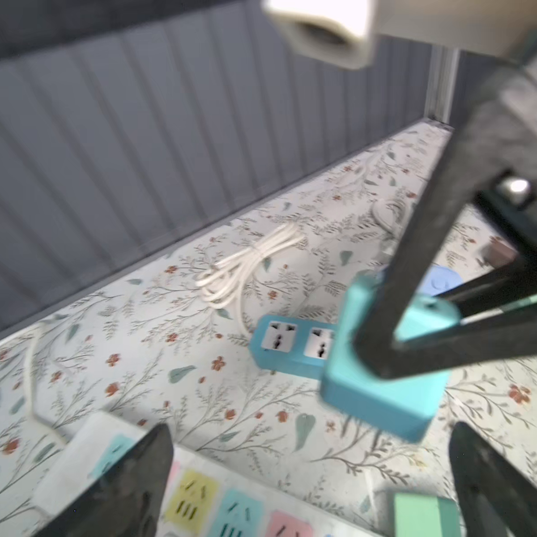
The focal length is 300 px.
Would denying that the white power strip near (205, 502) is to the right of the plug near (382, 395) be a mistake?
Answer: no
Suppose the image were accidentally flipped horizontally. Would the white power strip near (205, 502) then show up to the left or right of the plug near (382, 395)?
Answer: right
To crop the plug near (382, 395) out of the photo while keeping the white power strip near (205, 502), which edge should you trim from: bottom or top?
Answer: top
